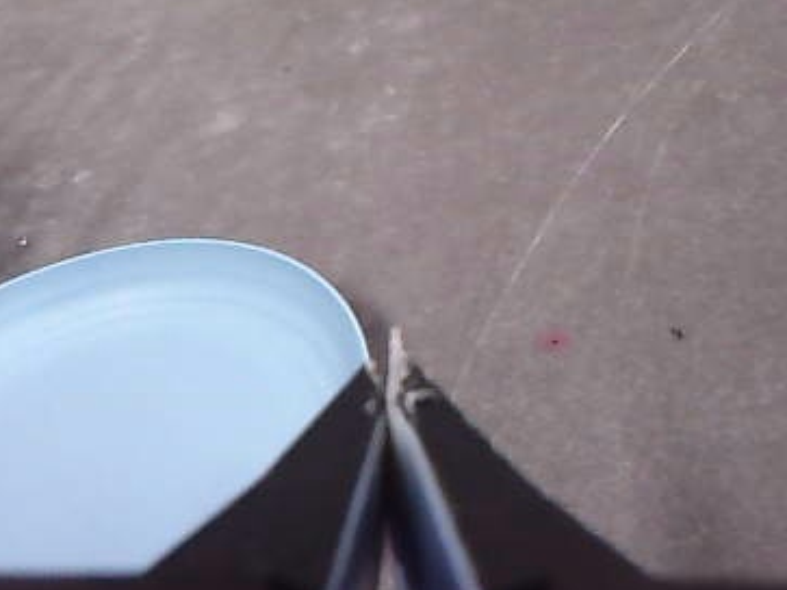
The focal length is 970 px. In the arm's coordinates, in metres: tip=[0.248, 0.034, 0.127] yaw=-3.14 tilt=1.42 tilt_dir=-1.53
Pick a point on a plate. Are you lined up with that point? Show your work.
Plate: pixel (48, 443)
Going straight down, the gripper lands: below the image
Error right in the image ≈ -0.137 m
Error up in the image ≈ 0.134 m
Image right, in the arm's axes = (cos(yaw), sin(yaw)) = (cos(-3.14), sin(-3.14)) = (-1.000, -0.002)
Image up, in the arm's axes = (-sin(yaw), cos(yaw)) = (0.002, -1.000)
Move = error right × image right + error up × image up = -0.137 × (-1.000, -0.002) + 0.134 × (0.002, -1.000) = (0.137, -0.134) m
New position = tip + move = (0.248, 0.034) + (0.137, -0.134) = (0.385, -0.100) m
Distance to move = √(0.137² + (-0.134)²) = 0.192 m
Lined up (within 0.02 m)? 0.192 ≥ 0.02, so no
